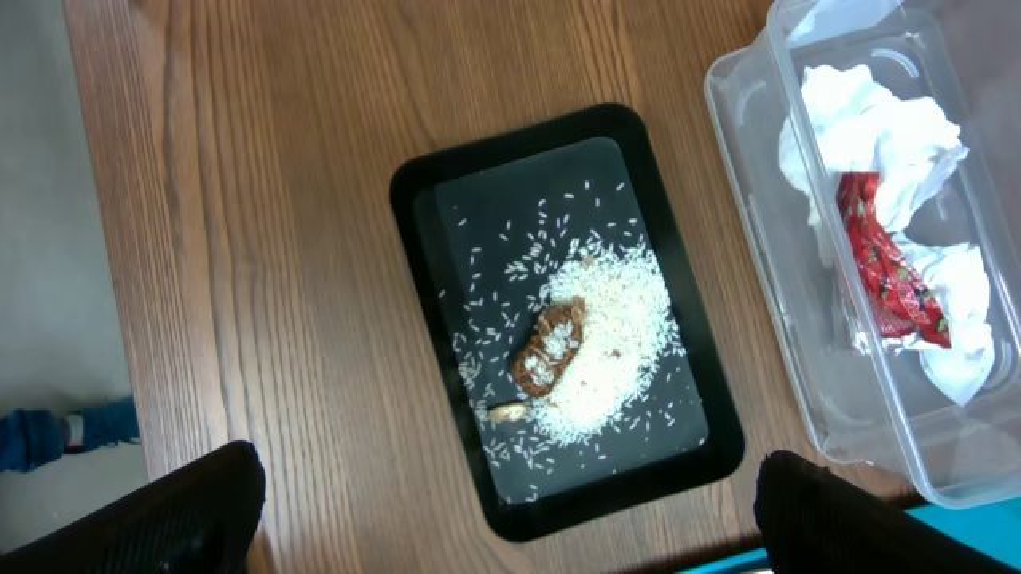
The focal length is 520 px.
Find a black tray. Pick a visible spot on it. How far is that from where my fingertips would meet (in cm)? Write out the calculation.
Where the fingertips would meet: pixel (507, 472), depth: about 9.5 cm
Black tray: pixel (476, 185), depth: about 39.7 cm
Ahead = object depth - fingertip depth = 39.7 - 9.5 = 30.2 cm
Right of the fingertips: about -2.7 cm
Down from the fingertips: about -11.3 cm
Distance = sqrt(ahead^2 + right^2 + down^2) = sqrt(30.2^2 + (-2.7)^2 + (-11.3)^2) = 32.4 cm
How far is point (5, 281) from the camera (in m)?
1.200
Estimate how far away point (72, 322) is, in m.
1.196
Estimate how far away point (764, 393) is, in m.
0.394
